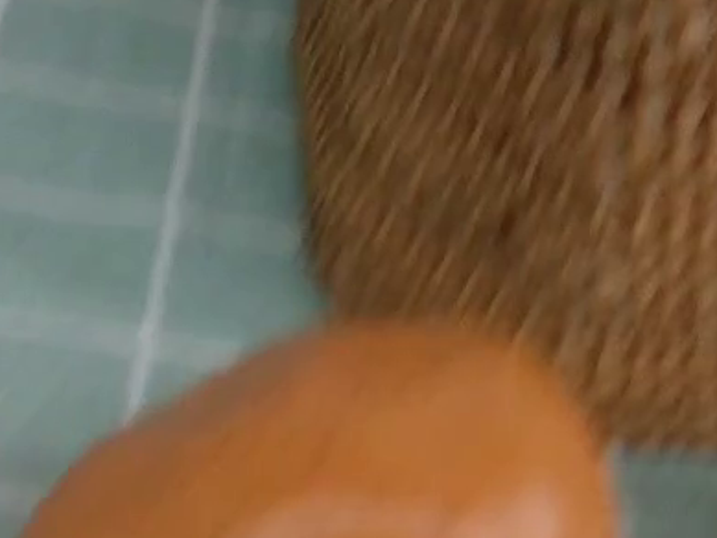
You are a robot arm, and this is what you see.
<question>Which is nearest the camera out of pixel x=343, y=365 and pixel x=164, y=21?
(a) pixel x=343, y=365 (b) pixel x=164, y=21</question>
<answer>(a)</answer>
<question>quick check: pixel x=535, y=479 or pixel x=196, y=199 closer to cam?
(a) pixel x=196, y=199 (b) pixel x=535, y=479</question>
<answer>(b)</answer>
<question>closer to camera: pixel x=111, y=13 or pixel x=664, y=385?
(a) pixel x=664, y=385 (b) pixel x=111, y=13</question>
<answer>(a)</answer>
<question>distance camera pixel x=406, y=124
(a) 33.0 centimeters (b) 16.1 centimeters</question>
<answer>(a)</answer>
